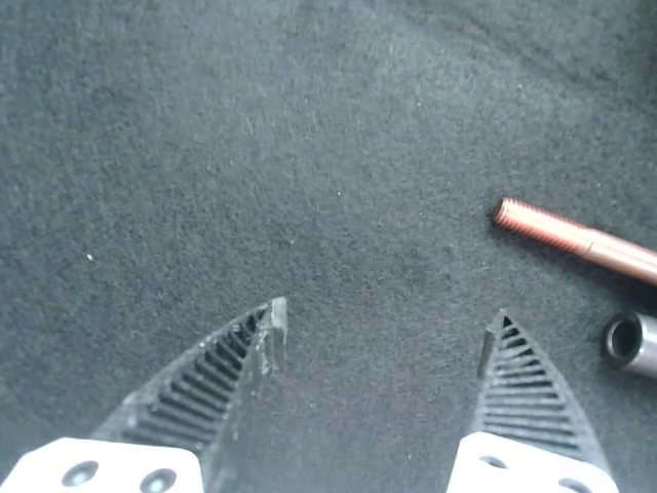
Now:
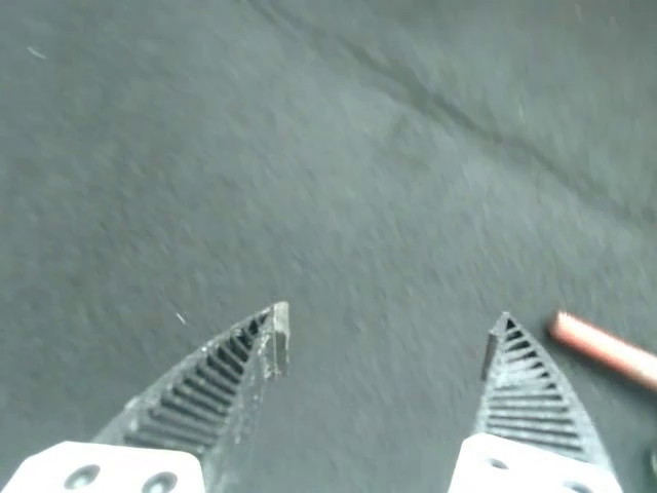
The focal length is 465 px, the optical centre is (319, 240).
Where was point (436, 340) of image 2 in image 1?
[373, 244]
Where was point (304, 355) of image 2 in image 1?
[229, 280]
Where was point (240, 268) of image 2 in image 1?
[142, 193]
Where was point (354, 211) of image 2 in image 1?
[267, 110]
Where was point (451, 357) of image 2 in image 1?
[390, 260]
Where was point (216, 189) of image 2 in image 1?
[99, 103]
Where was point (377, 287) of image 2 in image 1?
[302, 194]
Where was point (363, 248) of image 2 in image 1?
[283, 152]
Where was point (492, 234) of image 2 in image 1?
[426, 119]
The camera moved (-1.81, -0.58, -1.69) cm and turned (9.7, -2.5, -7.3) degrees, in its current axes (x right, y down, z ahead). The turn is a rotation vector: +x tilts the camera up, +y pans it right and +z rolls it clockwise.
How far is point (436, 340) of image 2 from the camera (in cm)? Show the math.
Match in image 1: (373, 244)
Lens distortion: small
Corrected for the turn = (373, 244) rotated by (-9.7, 2.5, 7.3) degrees = (389, 332)
Disparity in x = 389 - 436 = -47 px
Pixels from centre = 389 - 319 = 70 px
Depth = (focal length * move right - pixels from centre * move ahead) / disparity = (465 * (-1.81) - 70 * (-1.69)) / (-47) = (-841.65 - (-118.3)) / (-47) = -723.35 / (-47) = 15.4 cm
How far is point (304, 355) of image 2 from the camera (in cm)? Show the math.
Match in image 1: (229, 280)
Lens distortion: small
Corrected for the turn = (229, 280) rotated by (-9.7, 2.5, 7.3) degrees = (238, 350)
Disparity in x = 238 - 304 = -66 px
Pixels from centre = 238 - 319 = -81 px
Depth = (focal length * move right - pixels from centre * move ahead) / disparity = (465 * (-1.81) - (-81) * (-1.69)) / (-66) = (-841.65 - 136.89) / (-66) = -978.54 / (-66) = 14.8 cm
